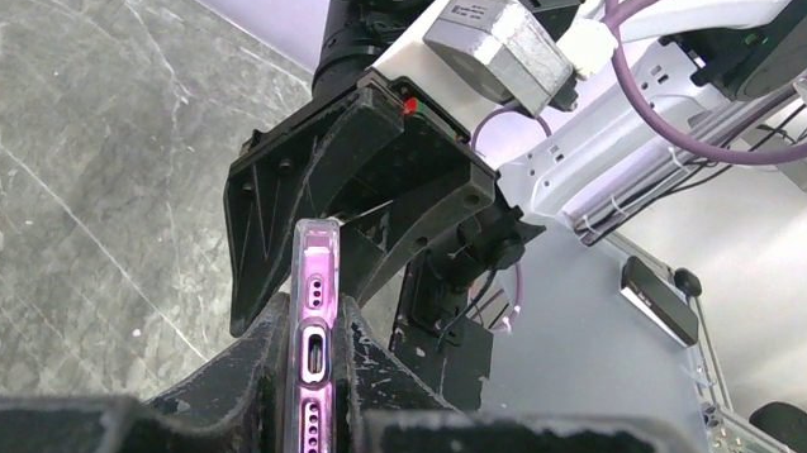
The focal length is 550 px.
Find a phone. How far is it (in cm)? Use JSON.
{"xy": [645, 290], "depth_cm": 86.7}
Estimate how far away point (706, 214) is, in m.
1.014
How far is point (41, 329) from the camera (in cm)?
41.3
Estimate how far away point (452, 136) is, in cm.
23.7
